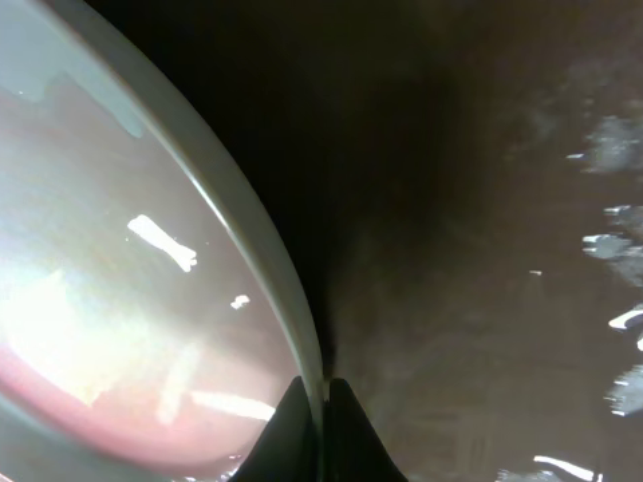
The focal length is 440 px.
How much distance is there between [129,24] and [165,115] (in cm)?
1.8

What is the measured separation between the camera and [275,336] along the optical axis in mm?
100

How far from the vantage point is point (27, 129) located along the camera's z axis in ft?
0.318

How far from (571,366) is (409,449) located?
4.7 cm

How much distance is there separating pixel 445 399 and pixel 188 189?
0.237ft

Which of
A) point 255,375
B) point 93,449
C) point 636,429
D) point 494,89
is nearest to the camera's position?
point 494,89

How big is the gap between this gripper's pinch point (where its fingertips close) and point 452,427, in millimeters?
33

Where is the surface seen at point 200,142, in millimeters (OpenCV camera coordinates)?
(-23, -18, 81)

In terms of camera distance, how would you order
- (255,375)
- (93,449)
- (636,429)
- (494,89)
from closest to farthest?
(494,89) → (636,429) → (255,375) → (93,449)

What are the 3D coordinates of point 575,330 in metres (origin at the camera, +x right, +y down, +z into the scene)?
(0.046, 0.016, 0.078)

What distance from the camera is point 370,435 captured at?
0.221 ft

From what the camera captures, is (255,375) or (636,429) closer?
(636,429)

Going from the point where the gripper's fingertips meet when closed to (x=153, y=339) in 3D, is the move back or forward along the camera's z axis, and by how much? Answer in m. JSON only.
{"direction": "forward", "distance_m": 0.024}

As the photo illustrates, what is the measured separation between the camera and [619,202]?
6.5 cm

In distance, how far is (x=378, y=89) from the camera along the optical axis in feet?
0.225

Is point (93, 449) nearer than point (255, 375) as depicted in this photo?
No

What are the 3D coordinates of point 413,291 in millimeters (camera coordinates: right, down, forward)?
(18, 10, 86)

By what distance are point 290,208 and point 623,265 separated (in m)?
0.058

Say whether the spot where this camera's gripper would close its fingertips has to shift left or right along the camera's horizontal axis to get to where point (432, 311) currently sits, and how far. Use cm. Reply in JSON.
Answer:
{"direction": "right", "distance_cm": 2.3}

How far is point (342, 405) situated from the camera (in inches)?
3.07

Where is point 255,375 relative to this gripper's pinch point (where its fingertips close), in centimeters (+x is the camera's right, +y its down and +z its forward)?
(-1.6, 0.0, 1.5)

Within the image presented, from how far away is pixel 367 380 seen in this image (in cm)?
10.3

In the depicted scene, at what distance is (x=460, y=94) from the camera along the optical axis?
0.213 feet

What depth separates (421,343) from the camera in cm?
9.2

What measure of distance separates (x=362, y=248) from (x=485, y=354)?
33 millimetres

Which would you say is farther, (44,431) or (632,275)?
(44,431)
